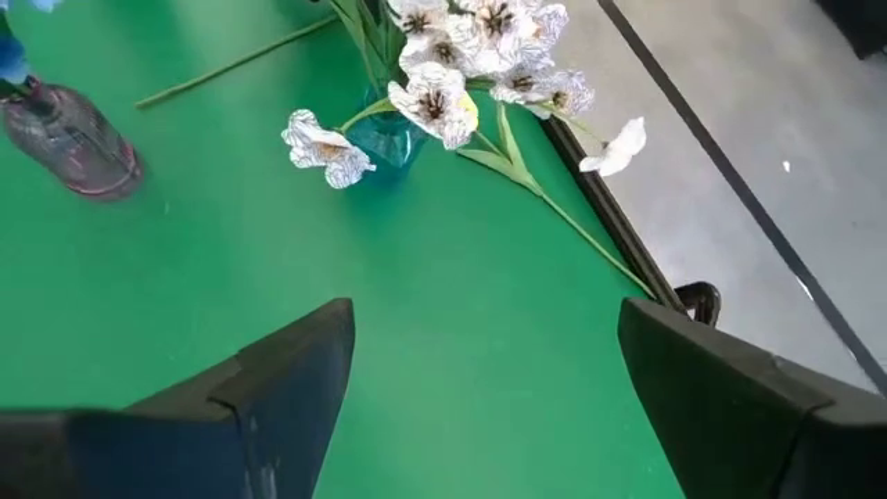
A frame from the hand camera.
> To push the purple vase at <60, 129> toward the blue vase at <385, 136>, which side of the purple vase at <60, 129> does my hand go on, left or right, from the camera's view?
Left
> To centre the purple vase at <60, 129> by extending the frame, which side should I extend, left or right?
Left
